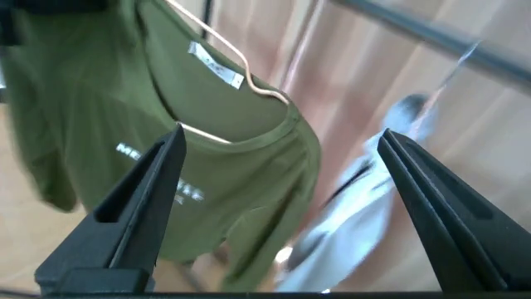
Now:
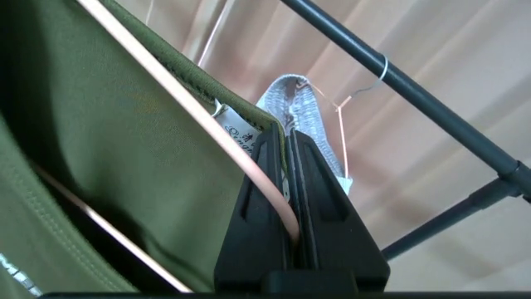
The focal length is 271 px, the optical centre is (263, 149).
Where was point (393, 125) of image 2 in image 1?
[505, 124]
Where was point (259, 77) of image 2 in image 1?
[343, 92]
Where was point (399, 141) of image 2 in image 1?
[516, 142]
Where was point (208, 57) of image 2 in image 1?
[294, 80]
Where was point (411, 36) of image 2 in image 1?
[517, 20]
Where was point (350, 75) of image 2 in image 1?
[443, 75]
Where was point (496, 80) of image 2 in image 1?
out of view
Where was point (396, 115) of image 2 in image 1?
[507, 112]
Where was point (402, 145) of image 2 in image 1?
[522, 146]
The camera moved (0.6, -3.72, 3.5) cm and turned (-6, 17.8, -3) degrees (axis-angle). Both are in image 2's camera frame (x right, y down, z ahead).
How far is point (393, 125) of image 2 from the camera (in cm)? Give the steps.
Match in image 1: (505, 124)
Lens distortion: small
Without the rotation = (505, 124) rotated by (6, -17.8, 3) degrees = (387, 111)
Parallax in y = 111 - 125 = -14 px
Pixels from centre = 111 - 149 = -38 px
Depth = (focal length · move down - pixels from centre · move ahead) / parallax = (271 · (-3.72) - (-38) · 3.5) / (-14) = (-1008.12 - (-133)) / (-14) = -875.12 / (-14) = 62.5 cm
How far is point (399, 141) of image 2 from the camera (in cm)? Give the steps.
Match in image 1: (516, 142)
Lens distortion: small
Without the rotation = (516, 142) rotated by (6, -17.8, 3) degrees = (392, 126)
Parallax in y = 126 - 141 = -15 px
Pixels from centre = 126 - 149 = -23 px
Depth = (focal length · move down - pixels from centre · move ahead) / parallax = (271 · (-3.72) - (-23) · 3.5) / (-15) = (-1008.12 - (-80.5)) / (-15) = -927.62 / (-15) = 61.8 cm
